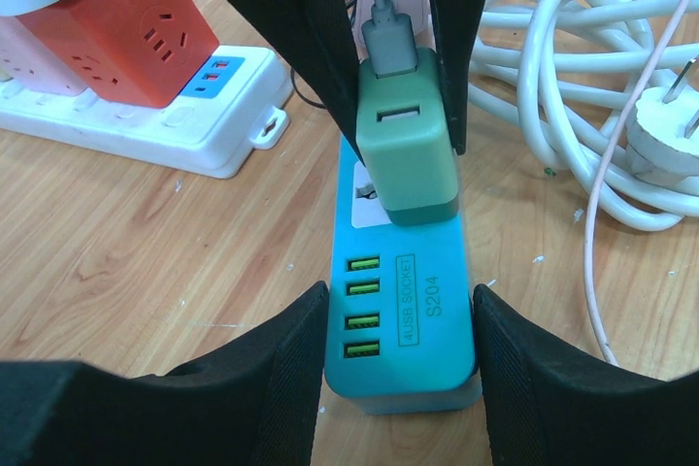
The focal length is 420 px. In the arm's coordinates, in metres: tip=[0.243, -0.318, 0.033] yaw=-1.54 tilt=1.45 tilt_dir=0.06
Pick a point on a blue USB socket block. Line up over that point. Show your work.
Blue USB socket block: pixel (403, 320)
Where the gripper would land: (406, 289)
Gap right in the picture: about 0.002 m
Gap up in the picture: about -0.016 m
Picture right, in the arm's axes = (cos(yaw), sin(yaw)) = (cos(-1.54), sin(-1.54)) = (0.031, -1.000)
Picture up, in the arm's axes = (-sin(yaw), cos(yaw)) = (1.000, 0.031)
Move = gap right * picture right + gap up * picture up = 0.002 * (0.031, -1.000) + (-0.016) * (1.000, 0.031) = (-0.016, -0.002) m
New position = tip + move = (0.243, -0.318) + (-0.016, -0.002) = (0.227, -0.320) m
Length of the move = sqrt((-0.016)^2 + (-0.002)^2) = 0.016 m
Lined up already (within 0.02 m)? 0.016 < 0.02, so yes
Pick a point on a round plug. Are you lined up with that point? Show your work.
Round plug: pixel (688, 131)
Where the gripper would land: (406, 289)
Gap right in the picture: about 0.093 m
Gap up in the picture: about 0.029 m
Picture right, in the arm's axes = (cos(yaw), sin(yaw)) = (cos(-1.54), sin(-1.54)) = (0.031, -1.000)
Picture up, in the arm's axes = (-sin(yaw), cos(yaw)) = (1.000, 0.031)
Move = gap right * picture right + gap up * picture up = 0.093 * (0.031, -1.000) + 0.029 * (1.000, 0.031) = (0.032, -0.092) m
New position = tip + move = (0.243, -0.318) + (0.032, -0.092) = (0.275, -0.410) m
Length of the move = sqrt(0.032^2 + (-0.092)^2) = 0.097 m
Lined up (within 0.02 m)? 0.097 >= 0.02, so no
